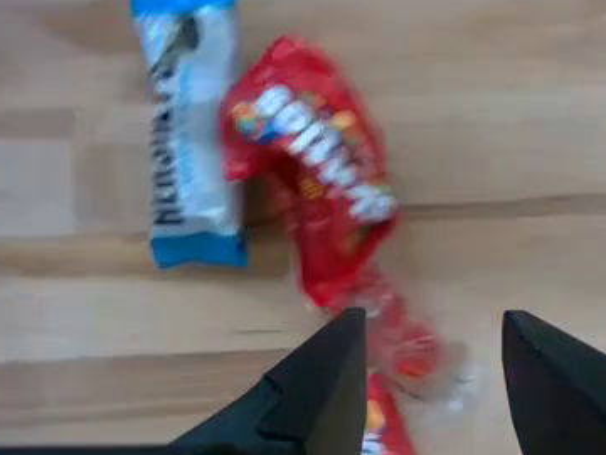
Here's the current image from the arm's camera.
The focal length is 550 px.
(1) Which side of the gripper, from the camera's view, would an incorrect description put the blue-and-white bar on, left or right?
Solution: right
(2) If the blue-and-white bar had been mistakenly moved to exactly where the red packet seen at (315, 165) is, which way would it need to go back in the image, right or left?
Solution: left
